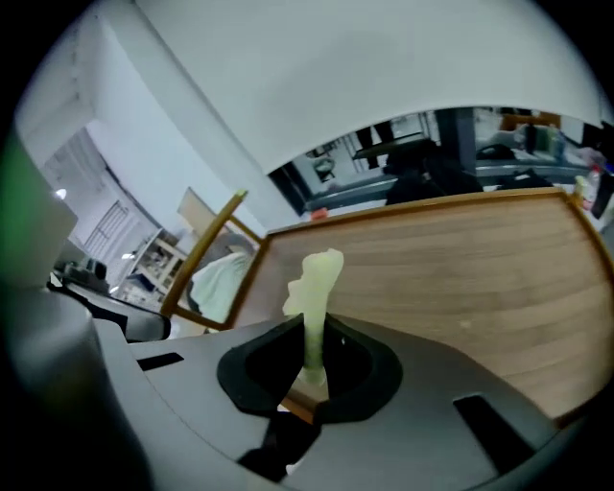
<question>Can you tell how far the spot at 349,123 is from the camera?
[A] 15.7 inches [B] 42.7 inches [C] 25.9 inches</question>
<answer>[A] 15.7 inches</answer>
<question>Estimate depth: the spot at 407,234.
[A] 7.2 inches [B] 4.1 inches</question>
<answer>[A] 7.2 inches</answer>
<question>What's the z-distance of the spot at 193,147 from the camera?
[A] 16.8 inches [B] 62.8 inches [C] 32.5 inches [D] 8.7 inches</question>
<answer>[A] 16.8 inches</answer>
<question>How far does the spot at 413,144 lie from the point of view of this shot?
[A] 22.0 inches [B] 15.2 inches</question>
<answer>[A] 22.0 inches</answer>
